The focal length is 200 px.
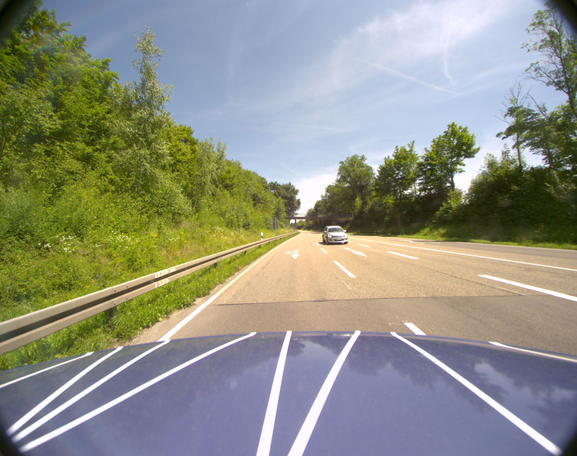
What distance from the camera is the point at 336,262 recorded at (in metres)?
9.48

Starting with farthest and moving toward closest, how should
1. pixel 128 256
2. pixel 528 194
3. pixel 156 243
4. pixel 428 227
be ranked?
pixel 428 227 > pixel 528 194 > pixel 156 243 > pixel 128 256

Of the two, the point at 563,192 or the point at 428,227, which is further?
the point at 428,227

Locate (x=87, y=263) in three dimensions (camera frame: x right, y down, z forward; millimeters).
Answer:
(-6493, 1081, 6509)

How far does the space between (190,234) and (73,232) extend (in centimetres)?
630

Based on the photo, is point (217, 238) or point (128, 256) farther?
point (217, 238)

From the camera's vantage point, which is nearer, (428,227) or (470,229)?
(470,229)

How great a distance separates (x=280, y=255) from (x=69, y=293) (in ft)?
29.3

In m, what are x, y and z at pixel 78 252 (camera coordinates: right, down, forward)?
(-6.90, 0.73, 6.61)

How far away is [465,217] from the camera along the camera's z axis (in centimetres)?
2320

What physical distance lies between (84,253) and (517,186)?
29326mm

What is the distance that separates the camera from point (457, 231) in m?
22.5

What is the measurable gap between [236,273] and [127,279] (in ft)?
11.1

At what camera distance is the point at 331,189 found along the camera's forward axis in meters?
79.9

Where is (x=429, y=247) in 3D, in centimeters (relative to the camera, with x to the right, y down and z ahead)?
(965, 120, 1399)

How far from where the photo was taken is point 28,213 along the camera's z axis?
232 inches

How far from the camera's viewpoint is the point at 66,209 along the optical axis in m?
6.98

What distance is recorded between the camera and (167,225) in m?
13.6

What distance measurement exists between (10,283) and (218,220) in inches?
604

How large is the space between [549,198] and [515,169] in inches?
251

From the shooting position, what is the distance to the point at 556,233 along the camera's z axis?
567 inches

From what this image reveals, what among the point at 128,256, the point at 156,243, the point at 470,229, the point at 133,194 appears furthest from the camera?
the point at 470,229

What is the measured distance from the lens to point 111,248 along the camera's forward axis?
7.87 meters
